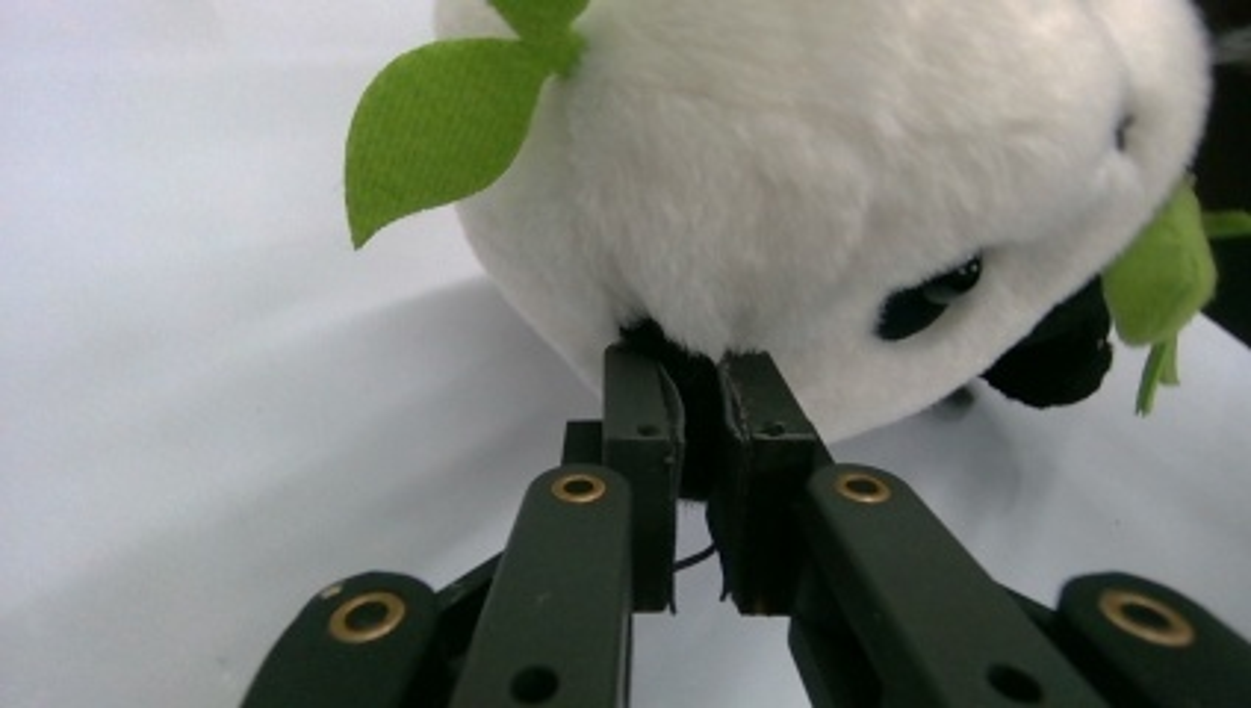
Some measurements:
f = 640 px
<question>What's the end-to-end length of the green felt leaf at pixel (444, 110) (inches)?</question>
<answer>My estimate is 1.3 in.</answer>
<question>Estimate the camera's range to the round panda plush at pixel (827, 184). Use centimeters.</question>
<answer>It's roughly 10.2 cm from the lens.</answer>
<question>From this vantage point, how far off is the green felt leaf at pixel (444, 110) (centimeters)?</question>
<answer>Roughly 9.2 cm from the viewpoint.</answer>
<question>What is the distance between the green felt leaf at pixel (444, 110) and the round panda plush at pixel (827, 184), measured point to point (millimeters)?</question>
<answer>About 60 mm, straight-line.</answer>
